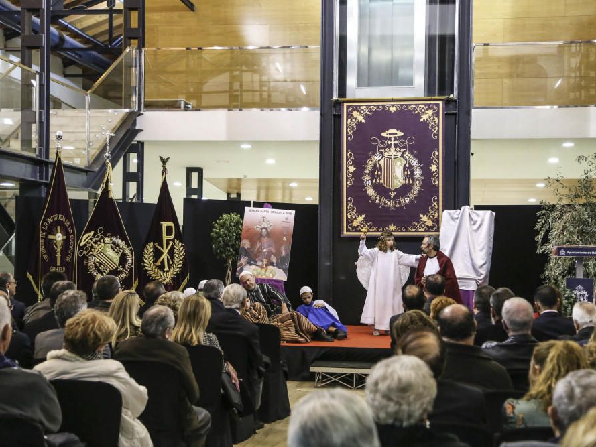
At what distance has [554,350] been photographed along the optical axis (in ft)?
8.73

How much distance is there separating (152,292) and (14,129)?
412 cm

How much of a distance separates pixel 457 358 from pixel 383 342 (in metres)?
4.80

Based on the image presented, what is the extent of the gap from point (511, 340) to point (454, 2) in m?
7.19

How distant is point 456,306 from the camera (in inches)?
144

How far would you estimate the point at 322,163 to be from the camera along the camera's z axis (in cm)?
1003

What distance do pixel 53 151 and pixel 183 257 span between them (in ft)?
7.20

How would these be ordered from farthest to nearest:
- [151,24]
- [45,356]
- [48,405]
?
1. [151,24]
2. [45,356]
3. [48,405]

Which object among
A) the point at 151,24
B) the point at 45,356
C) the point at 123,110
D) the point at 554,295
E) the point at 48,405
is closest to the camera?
the point at 48,405

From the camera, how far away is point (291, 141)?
11129 mm

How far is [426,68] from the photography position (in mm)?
10030

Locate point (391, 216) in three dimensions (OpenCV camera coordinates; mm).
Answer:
(1229, -88, 9759)

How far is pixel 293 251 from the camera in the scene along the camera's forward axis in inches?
436

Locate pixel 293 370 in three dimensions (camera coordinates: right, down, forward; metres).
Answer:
(-0.05, 1.56, 7.88)

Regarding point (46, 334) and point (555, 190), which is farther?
point (555, 190)

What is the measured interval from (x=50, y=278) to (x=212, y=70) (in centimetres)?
600

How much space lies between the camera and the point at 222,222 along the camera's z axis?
10671mm

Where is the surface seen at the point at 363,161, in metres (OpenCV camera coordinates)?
(0.87, -0.82, 9.88)

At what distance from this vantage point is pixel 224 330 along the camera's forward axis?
501cm

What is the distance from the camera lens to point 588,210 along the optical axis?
886 cm

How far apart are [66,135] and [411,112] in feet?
15.4

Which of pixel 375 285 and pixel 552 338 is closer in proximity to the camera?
pixel 552 338

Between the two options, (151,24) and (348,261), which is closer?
(348,261)
